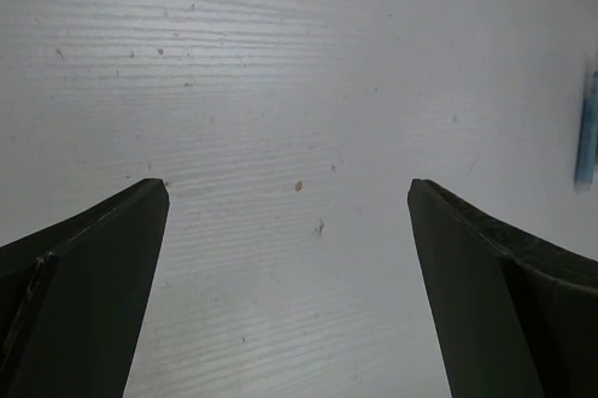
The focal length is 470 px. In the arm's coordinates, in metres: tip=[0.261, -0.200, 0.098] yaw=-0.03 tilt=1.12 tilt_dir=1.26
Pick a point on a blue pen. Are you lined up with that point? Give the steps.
Blue pen: pixel (592, 103)
Going straight down, the gripper lands at: (200, 196)
Gap right in the image ~ 0.347 m
Gap up in the image ~ 0.083 m
Image right, in the arm's axes = (cos(yaw), sin(yaw)) = (cos(-0.03), sin(-0.03)) = (1.000, -0.030)
Image up, in the arm's axes = (-sin(yaw), cos(yaw)) = (0.030, 1.000)
Move = gap right * image right + gap up * image up = 0.347 * (1.000, -0.030) + 0.083 * (0.030, 1.000) = (0.349, 0.073) m
New position = tip + move = (0.261, -0.200) + (0.349, 0.073) = (0.610, -0.127) m
Distance to move = sqrt(0.349**2 + 0.073**2) = 0.357 m
Lined up (within 0.02 m)? 0.357 >= 0.02, so no
